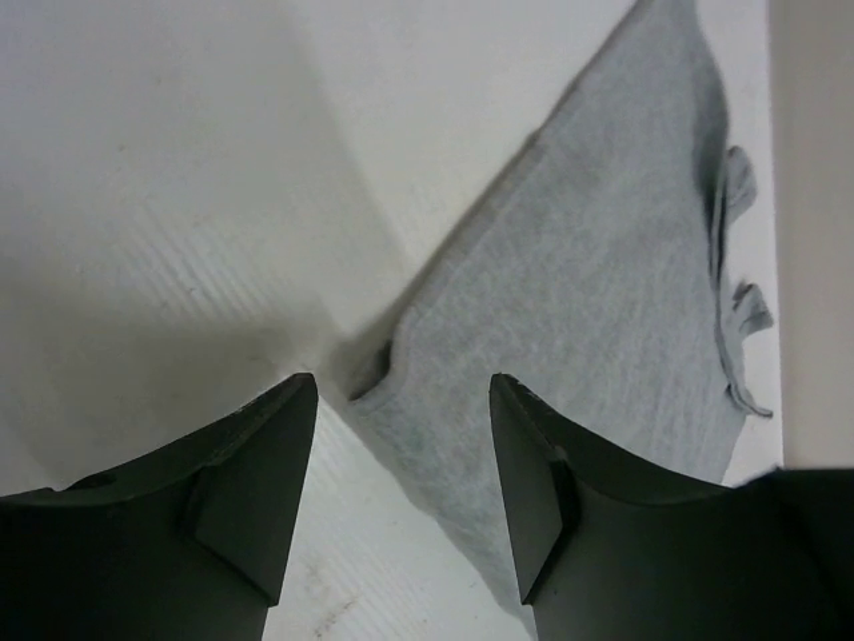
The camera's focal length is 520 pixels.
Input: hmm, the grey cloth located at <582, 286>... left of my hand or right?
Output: Right
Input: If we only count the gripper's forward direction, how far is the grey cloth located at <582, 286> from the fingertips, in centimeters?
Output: 11 cm
